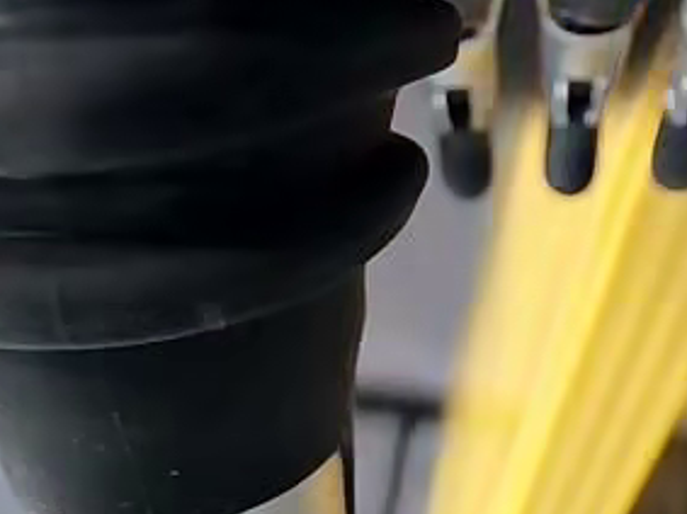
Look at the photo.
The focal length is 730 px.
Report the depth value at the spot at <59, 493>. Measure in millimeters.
About 82 millimeters
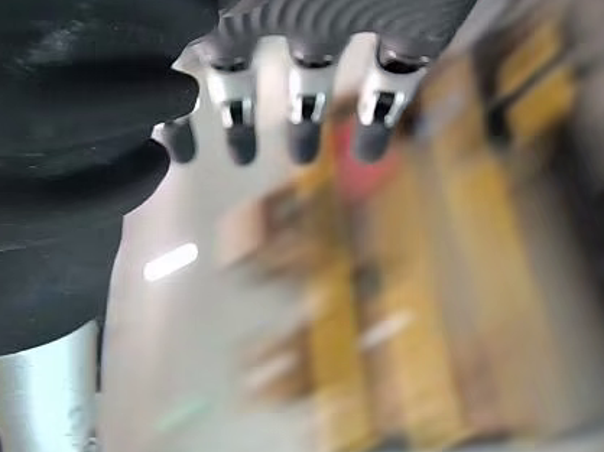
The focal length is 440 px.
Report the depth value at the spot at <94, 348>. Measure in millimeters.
About 85 millimeters
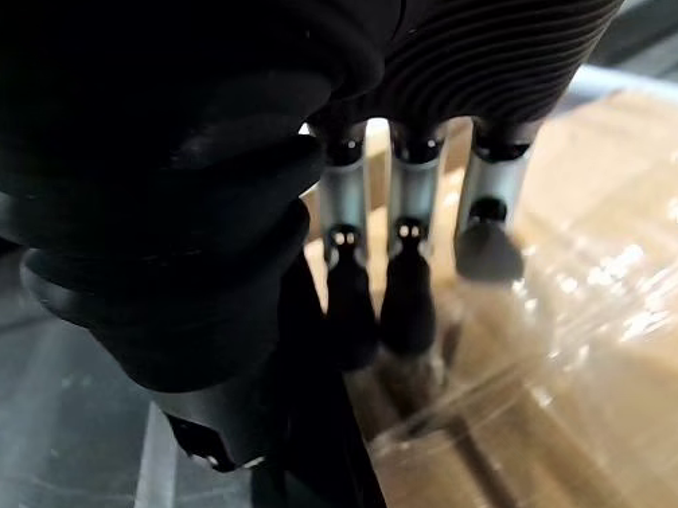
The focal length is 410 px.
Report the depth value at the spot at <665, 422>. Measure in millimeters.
About 105 millimeters
